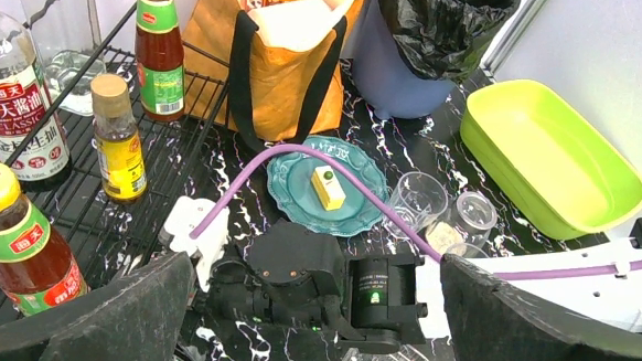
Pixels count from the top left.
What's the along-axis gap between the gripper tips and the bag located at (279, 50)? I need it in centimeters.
39.6
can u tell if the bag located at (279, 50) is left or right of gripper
left
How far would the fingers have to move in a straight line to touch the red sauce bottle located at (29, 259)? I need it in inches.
9.5
